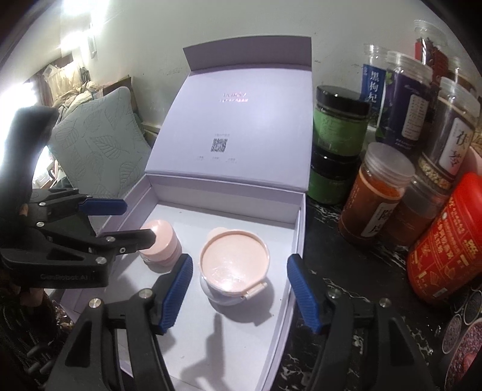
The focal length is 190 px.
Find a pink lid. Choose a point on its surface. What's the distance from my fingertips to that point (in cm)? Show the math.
Where the fingertips would meet: at (241, 259), depth ≈ 12.9 cm
Pink lid: at (235, 258), depth ≈ 14.9 cm
Ahead = object depth - fingertip depth = 14.9 - 12.9 = 2.0 cm
Right of the fingertips ≈ -0.5 cm
Down from the fingertips ≈ 0.5 cm
Distance = sqrt(ahead^2 + right^2 + down^2) = sqrt(2.0^2 + (-0.5)^2 + 0.5^2) = 2.1 cm
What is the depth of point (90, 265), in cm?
7.7
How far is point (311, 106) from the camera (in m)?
0.21
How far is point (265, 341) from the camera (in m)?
0.14
